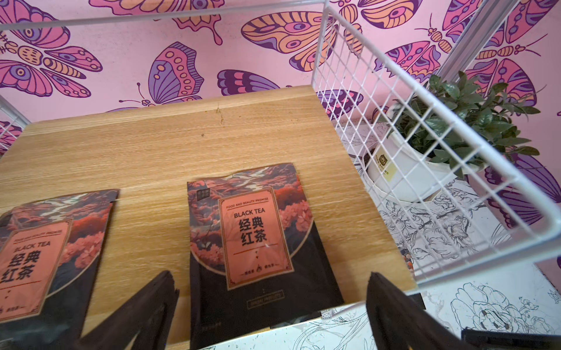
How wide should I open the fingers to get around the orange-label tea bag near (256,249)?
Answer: 0.04 m, roughly.
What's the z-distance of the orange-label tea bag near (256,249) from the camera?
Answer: Around 0.11 m.
